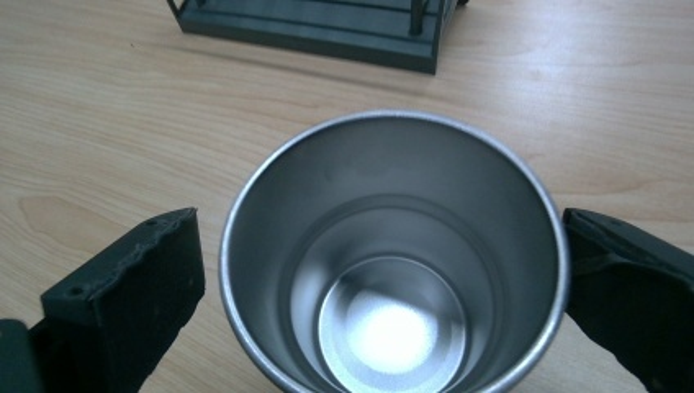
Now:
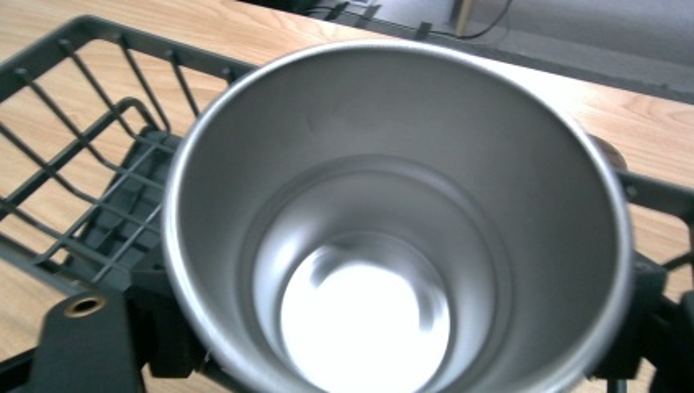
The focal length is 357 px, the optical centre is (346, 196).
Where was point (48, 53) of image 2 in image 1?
out of view
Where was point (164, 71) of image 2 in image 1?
out of view
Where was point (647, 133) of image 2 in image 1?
out of view
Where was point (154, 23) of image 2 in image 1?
out of view
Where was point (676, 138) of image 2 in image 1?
out of view
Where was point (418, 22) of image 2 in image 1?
out of view
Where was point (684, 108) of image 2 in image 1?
out of view
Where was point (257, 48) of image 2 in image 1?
out of view
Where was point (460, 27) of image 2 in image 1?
out of view
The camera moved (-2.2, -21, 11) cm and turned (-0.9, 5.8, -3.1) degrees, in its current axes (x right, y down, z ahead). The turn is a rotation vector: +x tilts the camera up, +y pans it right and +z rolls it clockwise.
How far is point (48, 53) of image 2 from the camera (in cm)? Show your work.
In image 1: out of view, so can't triangulate
Depth by eye ~ 13.9 cm
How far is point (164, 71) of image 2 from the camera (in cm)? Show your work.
In image 1: out of view, so can't triangulate
Depth by eye ~ 29.4 cm
